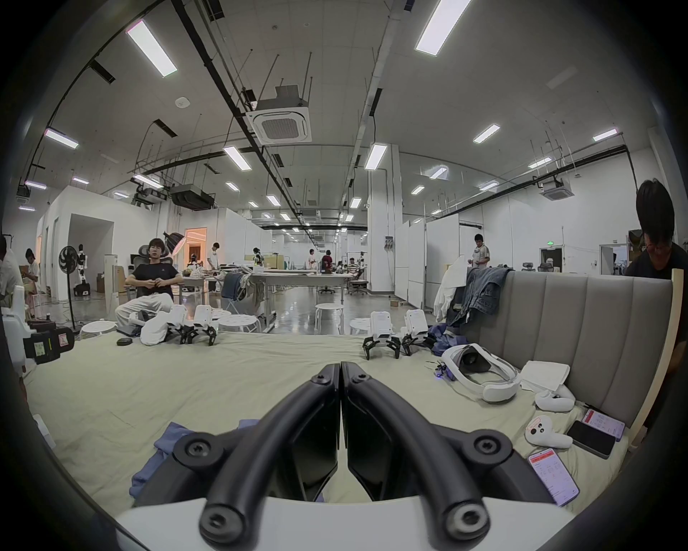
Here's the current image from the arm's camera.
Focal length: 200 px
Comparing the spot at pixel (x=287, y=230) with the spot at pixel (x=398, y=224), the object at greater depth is the spot at pixel (x=287, y=230).
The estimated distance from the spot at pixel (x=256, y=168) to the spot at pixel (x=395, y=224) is 5.13 m.
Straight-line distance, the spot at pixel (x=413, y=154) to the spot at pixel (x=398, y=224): 2.91 m.
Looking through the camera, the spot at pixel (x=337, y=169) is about 6.74 m away.
